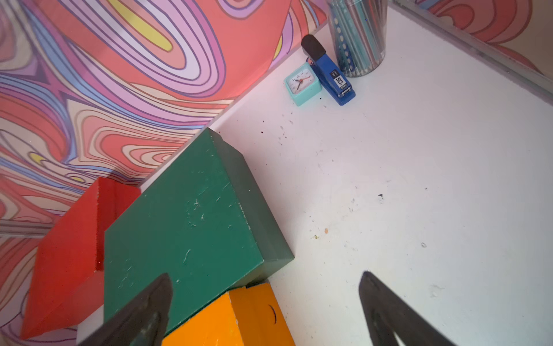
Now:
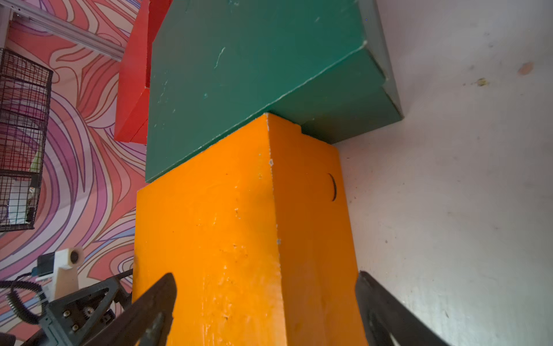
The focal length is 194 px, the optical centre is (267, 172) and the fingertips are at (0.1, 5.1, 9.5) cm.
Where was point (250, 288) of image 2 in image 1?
out of view
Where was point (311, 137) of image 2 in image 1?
[252, 287]
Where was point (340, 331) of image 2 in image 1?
out of view
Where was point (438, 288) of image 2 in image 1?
out of view
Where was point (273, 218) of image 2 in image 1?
out of view
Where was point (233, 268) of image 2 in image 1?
out of view
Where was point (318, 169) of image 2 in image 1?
[261, 306]
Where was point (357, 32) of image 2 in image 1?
[259, 256]
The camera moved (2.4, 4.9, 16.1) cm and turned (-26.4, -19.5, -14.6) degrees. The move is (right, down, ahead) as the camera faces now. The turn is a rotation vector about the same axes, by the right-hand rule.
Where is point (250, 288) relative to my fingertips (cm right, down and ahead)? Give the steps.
Match in image 1: out of view, so can't triangulate
Depth by eye ≈ 13.0 cm
Right of the camera ≈ -1.2 cm
Down from the camera ≈ 7.2 cm
From the fingertips = (right, down, depth) - fingertips = (-1.2, 7.2, 13.0) - (0.1, 5.1, 9.5) = (-1.3, 2.1, 3.5) cm
Between the fingers? no
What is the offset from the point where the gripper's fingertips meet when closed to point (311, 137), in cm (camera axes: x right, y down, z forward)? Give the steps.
Match in image 1: (252, 287)
Lens distortion: small, but non-square pixels can throw off triangulation
Depth by eye ≈ 17.5 cm
Right of the camera ≈ 4.0 cm
Down from the camera ≈ -3.0 cm
From the fingertips = (right, down, depth) - fingertips = (4.0, -3.0, 17.5) - (0.1, 5.1, 9.5) = (3.9, -8.1, 8.0) cm
Between the fingers? no
